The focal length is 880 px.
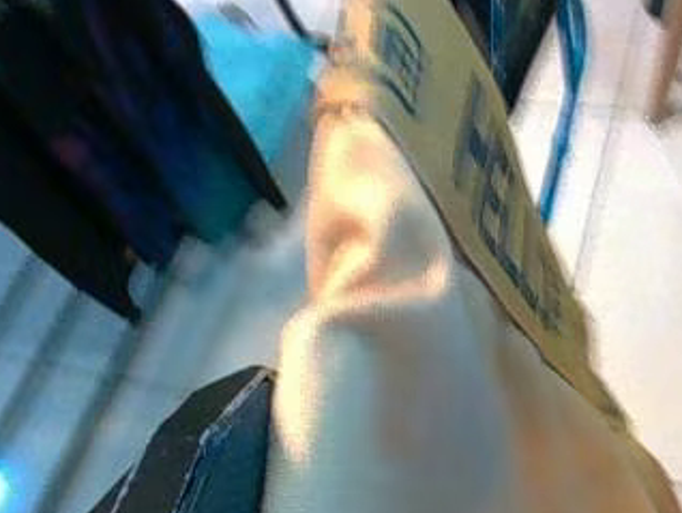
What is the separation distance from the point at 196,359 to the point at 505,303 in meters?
1.07

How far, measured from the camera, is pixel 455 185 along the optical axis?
0.485 ft

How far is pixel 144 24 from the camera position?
96.3cm

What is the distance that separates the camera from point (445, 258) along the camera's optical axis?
0.381ft

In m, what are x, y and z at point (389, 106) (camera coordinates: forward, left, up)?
(0.138, -0.008, 0.024)

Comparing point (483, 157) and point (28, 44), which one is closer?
point (483, 157)

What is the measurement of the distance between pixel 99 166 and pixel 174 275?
30.2cm

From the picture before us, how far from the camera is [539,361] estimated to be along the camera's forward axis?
173 mm

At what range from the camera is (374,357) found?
102mm

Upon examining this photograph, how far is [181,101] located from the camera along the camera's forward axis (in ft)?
3.36

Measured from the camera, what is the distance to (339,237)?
114 mm

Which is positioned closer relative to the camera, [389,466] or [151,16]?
[389,466]

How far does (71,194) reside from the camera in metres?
1.01

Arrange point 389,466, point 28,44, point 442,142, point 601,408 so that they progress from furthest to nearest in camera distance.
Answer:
point 28,44 → point 601,408 → point 442,142 → point 389,466

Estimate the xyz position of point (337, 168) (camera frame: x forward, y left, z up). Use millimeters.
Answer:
(126, 0, 12)

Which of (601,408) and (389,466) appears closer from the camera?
(389,466)

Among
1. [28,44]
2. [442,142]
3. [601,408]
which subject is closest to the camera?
[442,142]

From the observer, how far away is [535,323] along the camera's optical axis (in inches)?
6.98

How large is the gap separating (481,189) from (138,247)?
0.95 meters

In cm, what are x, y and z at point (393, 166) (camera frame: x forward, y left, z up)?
(12.0, -0.7, 1.2)

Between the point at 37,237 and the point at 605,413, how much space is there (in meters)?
0.86

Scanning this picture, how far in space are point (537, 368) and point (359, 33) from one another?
0.07 m

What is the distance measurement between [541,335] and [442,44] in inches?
2.50
